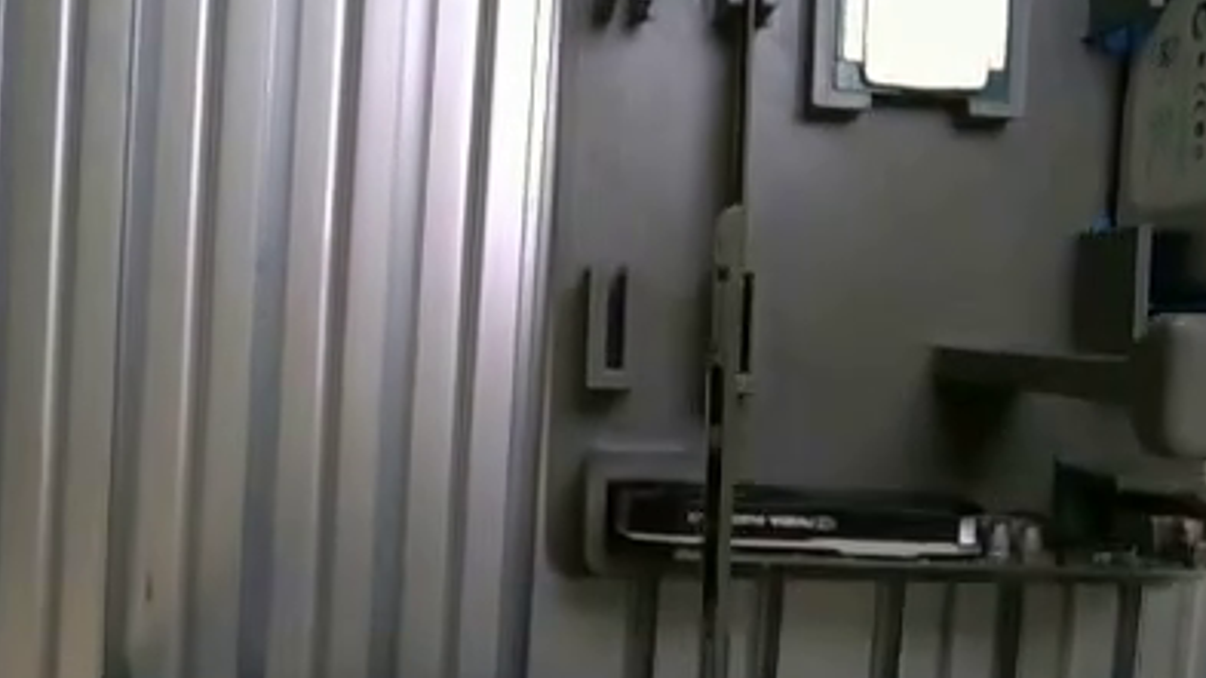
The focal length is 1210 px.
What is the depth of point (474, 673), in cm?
37.3
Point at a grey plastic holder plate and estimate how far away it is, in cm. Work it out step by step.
Location: (919, 231)
Edges: (556, 213), (1100, 213)
Apparent span = 1100 − 556 = 544 px
Actual span ≈ 16.8 cm
Depth = focal length × actual span ÷ apparent span = 1210 × 16.8 ÷ 544 = 37.4 cm
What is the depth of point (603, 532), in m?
0.333
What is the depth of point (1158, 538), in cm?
32.0
